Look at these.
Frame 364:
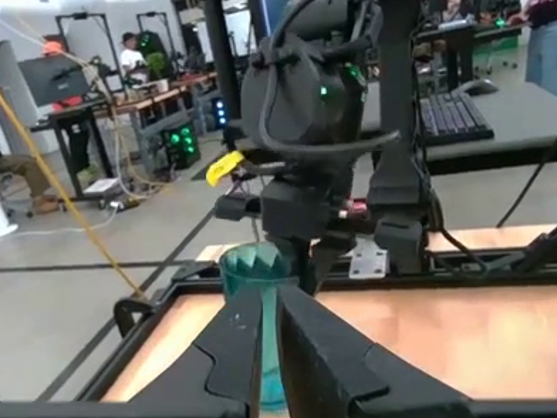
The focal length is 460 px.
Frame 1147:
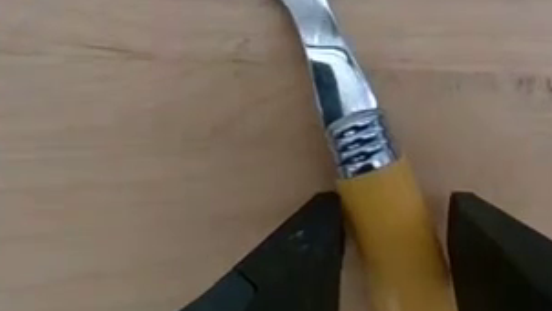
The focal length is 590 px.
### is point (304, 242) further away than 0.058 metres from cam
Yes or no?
yes

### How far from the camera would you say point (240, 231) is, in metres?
0.10 metres

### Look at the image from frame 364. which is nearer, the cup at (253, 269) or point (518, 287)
the cup at (253, 269)

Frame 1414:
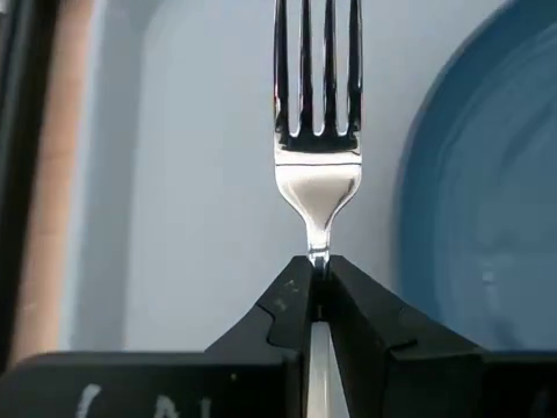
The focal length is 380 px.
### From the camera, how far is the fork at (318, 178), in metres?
0.11 metres

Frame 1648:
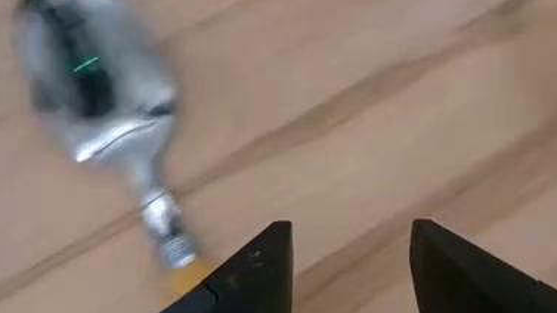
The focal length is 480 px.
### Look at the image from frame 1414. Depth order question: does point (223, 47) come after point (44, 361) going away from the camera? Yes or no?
yes

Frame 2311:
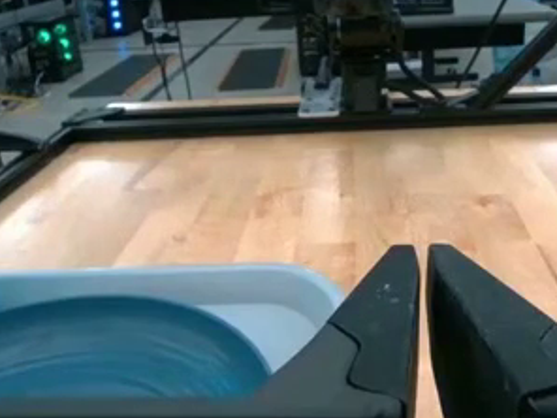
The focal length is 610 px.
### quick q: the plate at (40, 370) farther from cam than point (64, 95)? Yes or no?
no

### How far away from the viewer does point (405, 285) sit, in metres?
0.09 metres

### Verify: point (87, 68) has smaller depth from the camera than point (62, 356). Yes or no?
no

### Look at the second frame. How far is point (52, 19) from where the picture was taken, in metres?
0.10 metres

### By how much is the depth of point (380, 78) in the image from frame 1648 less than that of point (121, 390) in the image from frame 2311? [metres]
0.18 metres

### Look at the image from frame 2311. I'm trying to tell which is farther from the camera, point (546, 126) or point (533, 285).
point (546, 126)

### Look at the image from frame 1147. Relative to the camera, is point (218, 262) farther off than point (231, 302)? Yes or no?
yes

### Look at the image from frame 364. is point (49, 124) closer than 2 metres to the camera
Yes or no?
no

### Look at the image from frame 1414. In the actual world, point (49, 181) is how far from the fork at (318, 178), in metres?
0.16 metres

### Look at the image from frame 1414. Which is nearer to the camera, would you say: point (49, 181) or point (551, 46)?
point (551, 46)

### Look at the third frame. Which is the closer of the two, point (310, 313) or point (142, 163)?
point (310, 313)

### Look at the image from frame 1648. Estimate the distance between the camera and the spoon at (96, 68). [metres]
0.16 metres

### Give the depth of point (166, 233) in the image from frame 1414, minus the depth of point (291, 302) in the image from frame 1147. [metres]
0.11 metres

